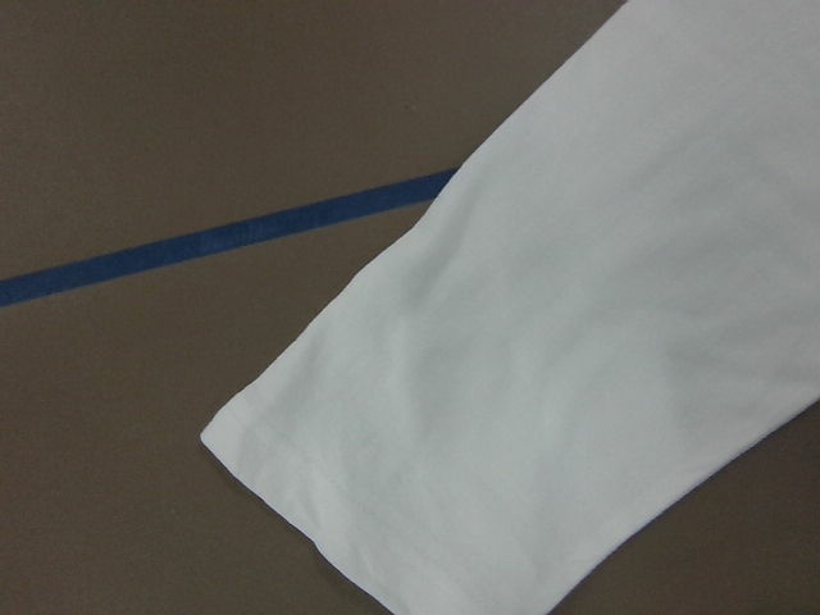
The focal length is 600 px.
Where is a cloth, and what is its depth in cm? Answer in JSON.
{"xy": [591, 326], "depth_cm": 22.2}
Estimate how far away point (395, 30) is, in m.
0.237
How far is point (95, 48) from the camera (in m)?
0.235
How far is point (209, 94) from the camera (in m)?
0.233
